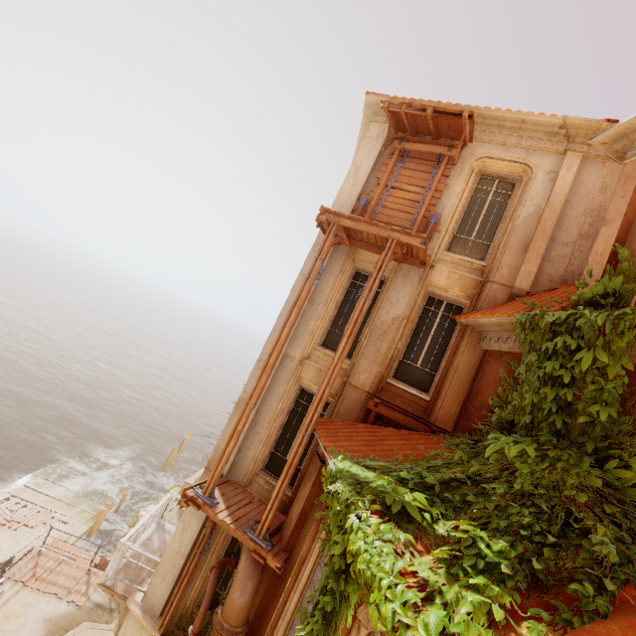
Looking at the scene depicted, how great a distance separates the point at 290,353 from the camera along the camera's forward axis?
919 centimetres

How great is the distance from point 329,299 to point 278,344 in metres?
2.40

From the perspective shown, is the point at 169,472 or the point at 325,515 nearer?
the point at 325,515

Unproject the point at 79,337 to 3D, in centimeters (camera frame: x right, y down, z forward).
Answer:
(-5529, 450, 7388)

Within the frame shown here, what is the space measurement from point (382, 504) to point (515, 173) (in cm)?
920

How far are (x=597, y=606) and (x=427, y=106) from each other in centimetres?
924

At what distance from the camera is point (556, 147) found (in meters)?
8.28

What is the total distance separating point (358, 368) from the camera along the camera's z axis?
8.51 m

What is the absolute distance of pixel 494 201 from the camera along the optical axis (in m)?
8.96

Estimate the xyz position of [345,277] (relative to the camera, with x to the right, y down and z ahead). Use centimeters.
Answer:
(82, -121, 952)

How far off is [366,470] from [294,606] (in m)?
3.67

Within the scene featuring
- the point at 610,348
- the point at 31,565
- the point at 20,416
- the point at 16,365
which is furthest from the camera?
the point at 16,365

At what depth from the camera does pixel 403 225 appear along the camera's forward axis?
9039 millimetres

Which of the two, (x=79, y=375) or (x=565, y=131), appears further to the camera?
(x=79, y=375)

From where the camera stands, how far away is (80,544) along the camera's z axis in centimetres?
2309

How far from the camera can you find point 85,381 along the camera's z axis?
5169 centimetres

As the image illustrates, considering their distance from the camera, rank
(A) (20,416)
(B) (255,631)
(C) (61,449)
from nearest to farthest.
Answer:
(B) (255,631)
(C) (61,449)
(A) (20,416)

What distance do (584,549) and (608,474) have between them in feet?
4.18

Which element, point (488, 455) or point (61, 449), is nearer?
point (488, 455)

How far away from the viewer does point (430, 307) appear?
877cm

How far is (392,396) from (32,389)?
5201cm

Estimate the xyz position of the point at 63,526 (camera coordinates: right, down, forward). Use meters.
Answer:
(-18.12, 14.80, 22.61)

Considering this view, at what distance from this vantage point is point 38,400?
1554 inches
